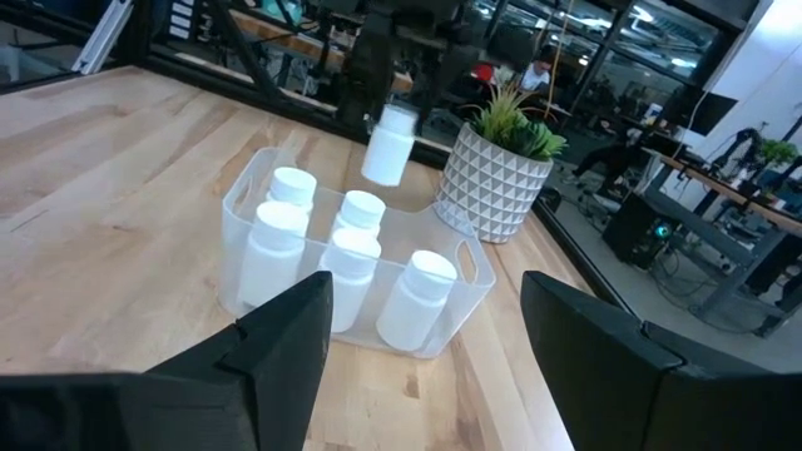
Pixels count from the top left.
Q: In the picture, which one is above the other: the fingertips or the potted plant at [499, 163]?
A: In the picture, the potted plant at [499, 163] is above the fingertips.
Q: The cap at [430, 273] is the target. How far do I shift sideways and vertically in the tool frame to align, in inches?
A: Go 0.5 in right and 2.9 in down.
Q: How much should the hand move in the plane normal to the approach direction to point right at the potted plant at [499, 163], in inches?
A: It's 4.5 in right and 2.0 in down.
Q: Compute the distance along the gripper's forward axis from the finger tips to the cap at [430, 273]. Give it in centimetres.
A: The cap at [430, 273] is 15.3 cm ahead.
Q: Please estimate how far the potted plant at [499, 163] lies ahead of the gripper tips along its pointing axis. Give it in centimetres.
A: 40.1 cm forward.
